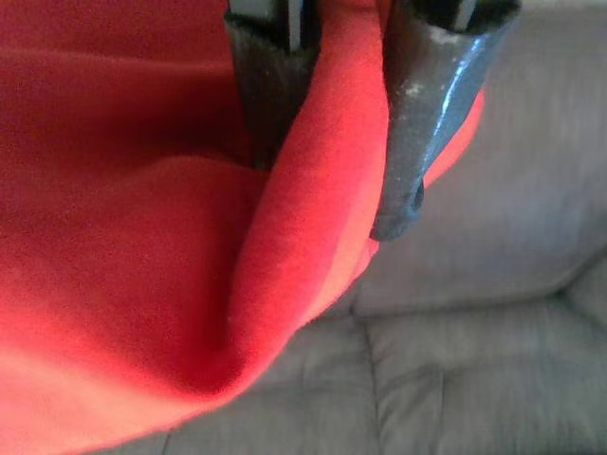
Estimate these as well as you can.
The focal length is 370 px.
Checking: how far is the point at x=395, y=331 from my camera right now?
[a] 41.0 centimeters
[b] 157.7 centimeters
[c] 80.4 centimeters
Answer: [c]
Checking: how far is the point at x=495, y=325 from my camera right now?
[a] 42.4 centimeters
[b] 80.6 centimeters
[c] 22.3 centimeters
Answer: [b]
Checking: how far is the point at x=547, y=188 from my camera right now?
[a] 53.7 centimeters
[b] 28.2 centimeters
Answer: [a]
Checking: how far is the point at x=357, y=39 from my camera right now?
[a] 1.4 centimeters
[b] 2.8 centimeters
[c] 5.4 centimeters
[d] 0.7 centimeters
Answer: [c]
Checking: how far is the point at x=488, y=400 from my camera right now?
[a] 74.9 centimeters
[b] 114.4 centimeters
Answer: [a]
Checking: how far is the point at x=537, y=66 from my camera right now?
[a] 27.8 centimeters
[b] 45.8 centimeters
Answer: [b]
